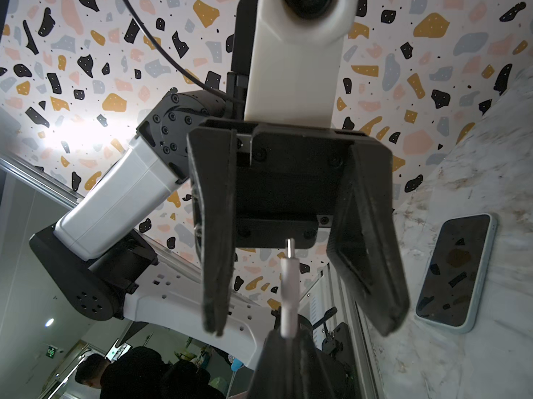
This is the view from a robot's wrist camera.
Left or right: where is the phone at pixel (451, 290) relative to the jaws?
A. left
B. right
B
What's the approach-axis offset to the phone at pixel (451, 290) from the fingertips?
A. 25.2 cm
B. 16.5 cm
C. 38.5 cm
B
